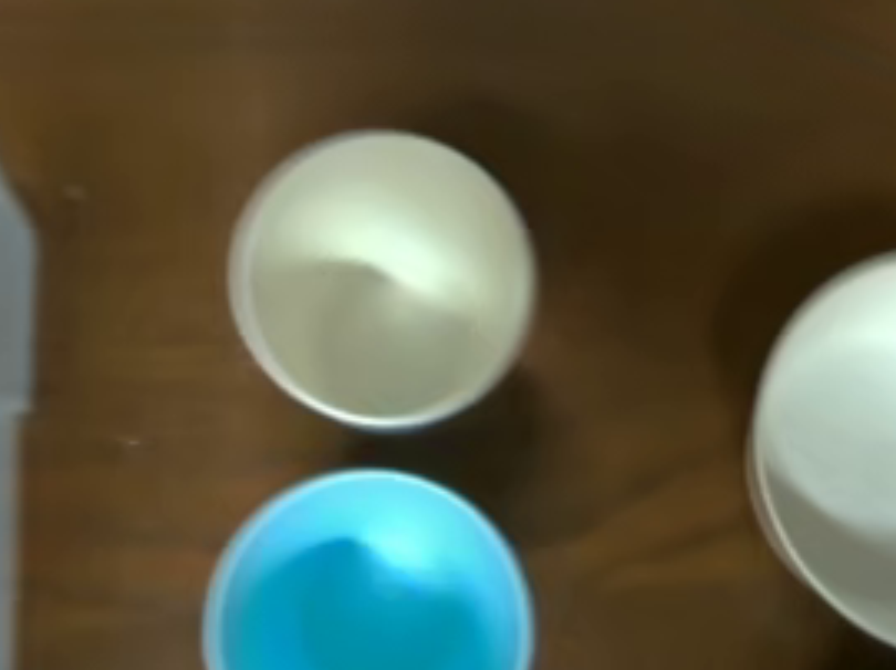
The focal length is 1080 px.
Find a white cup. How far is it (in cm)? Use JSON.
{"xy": [383, 250], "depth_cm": 33.2}
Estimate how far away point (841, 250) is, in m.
0.368
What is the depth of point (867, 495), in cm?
35.1
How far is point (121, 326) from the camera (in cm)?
35.1
